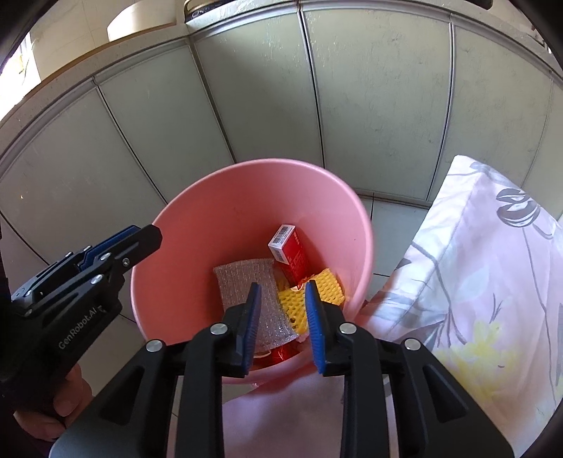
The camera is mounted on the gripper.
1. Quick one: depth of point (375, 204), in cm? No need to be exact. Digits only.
78
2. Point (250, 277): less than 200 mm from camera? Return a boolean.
False
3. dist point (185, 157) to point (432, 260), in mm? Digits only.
713
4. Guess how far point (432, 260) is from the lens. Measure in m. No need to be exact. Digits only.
0.13
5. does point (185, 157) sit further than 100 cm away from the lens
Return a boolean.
False
